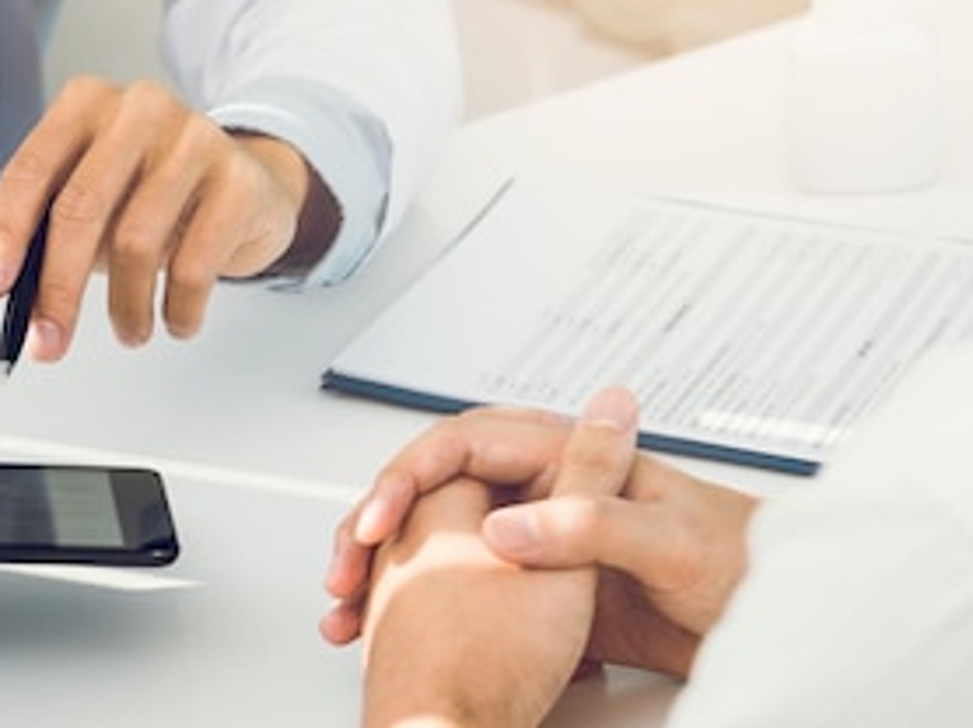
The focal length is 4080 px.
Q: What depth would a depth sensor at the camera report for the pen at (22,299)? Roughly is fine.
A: ~1.4m.
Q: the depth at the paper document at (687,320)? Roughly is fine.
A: ~1.5m.
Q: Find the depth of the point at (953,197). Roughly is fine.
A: ~1.6m.
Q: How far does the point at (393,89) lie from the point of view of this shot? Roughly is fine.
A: ~1.7m.
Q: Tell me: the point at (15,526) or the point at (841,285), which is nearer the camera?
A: The point at (15,526).
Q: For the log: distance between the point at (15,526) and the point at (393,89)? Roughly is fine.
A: ~0.4m.
